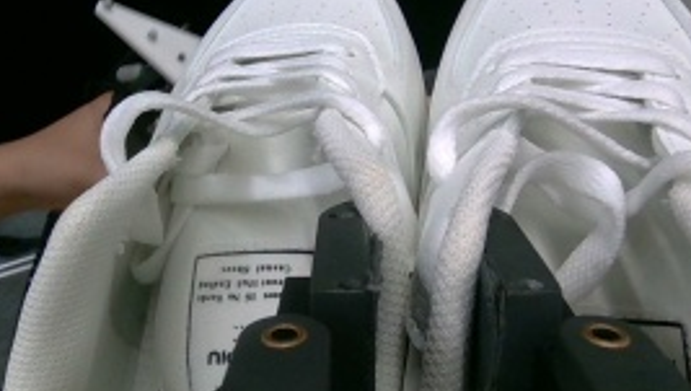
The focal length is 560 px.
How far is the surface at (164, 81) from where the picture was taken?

35.9 cm

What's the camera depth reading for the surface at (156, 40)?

36.4 cm

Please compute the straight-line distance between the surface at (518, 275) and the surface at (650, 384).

2.3 cm

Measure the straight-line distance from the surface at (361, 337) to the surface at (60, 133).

40.3 cm

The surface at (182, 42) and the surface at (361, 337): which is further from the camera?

the surface at (182, 42)

